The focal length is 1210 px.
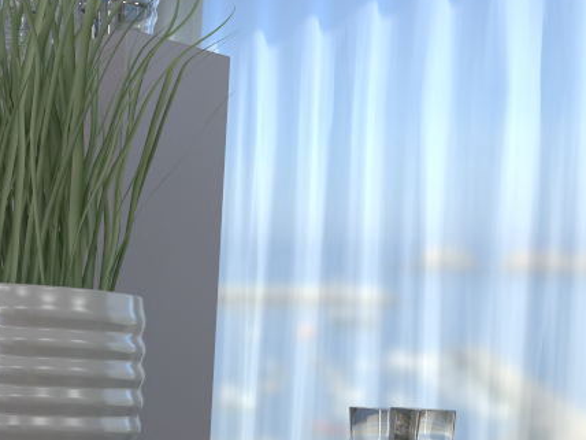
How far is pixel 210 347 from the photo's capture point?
92cm

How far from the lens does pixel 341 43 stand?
16.1ft

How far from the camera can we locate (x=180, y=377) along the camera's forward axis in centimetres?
90

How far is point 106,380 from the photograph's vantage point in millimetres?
696

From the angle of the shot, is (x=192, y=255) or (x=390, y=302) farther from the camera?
(x=390, y=302)

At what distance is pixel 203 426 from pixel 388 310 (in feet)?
12.1

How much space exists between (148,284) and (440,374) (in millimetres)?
3516

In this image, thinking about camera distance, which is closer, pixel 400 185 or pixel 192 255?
pixel 192 255

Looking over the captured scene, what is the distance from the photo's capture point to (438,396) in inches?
169

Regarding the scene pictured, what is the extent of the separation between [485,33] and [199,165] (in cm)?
365

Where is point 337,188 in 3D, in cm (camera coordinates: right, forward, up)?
(17, 484, 12)

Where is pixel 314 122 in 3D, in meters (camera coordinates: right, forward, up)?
(0.08, 5.03, 0.39)

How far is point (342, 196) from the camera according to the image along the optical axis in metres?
4.84

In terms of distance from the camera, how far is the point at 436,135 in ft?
14.8

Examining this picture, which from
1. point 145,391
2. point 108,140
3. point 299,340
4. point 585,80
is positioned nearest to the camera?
point 108,140

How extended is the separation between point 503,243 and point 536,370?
0.48 meters

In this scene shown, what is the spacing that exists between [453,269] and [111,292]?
12.2 feet

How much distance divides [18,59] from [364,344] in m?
3.99

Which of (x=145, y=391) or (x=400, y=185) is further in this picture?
(x=400, y=185)

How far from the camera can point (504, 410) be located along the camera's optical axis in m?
4.16

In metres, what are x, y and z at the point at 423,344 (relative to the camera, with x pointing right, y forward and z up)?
(0.48, 4.49, -0.46)

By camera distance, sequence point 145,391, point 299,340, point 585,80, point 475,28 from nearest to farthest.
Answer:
point 145,391
point 585,80
point 475,28
point 299,340

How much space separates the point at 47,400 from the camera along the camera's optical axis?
671 millimetres
